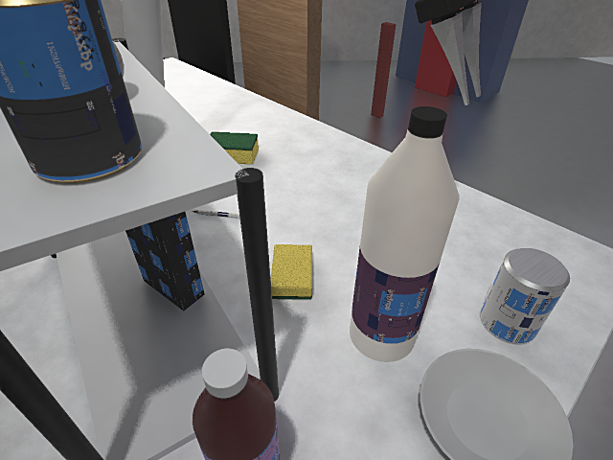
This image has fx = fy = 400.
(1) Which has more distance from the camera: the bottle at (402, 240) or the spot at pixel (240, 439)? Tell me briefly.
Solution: The bottle at (402, 240) is further away.
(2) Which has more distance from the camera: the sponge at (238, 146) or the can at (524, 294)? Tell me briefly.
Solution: The sponge is further away.
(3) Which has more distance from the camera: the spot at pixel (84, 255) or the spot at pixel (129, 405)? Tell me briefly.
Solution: The spot at pixel (84, 255) is further away.
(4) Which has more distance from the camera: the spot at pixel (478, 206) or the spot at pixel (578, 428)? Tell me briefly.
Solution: The spot at pixel (578, 428) is further away.
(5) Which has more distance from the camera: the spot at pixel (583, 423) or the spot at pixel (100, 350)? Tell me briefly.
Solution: The spot at pixel (583, 423) is further away.
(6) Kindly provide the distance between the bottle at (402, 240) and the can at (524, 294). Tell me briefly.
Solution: Looks like 20.5 cm.
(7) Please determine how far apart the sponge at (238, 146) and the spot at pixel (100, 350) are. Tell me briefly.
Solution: Around 50.0 cm, point to point.
